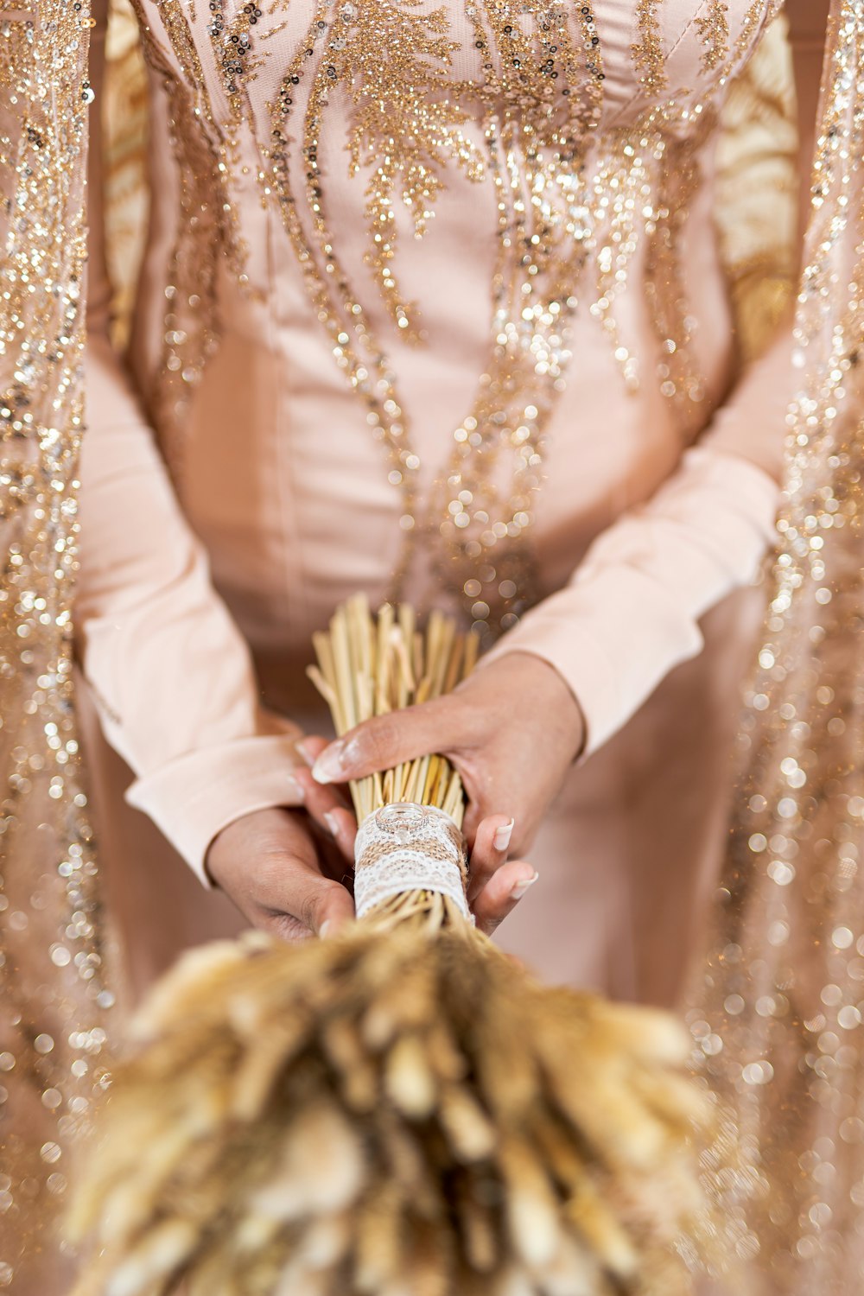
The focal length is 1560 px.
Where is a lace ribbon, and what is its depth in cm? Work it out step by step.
Position in the image: (409, 855)
Edge pixels: (355, 858), (465, 854)
Size in the image = sqrt((465 - 355)^2 + (858 - 854)^2) = 110 px
Actual size ≈ 4.8 cm
Distance = focal length * actual size / size in the image = 1560 * 4.8 / 110 = 68.1 cm
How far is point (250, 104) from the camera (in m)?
0.784
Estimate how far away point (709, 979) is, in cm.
94.3
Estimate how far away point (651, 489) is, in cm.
95.3
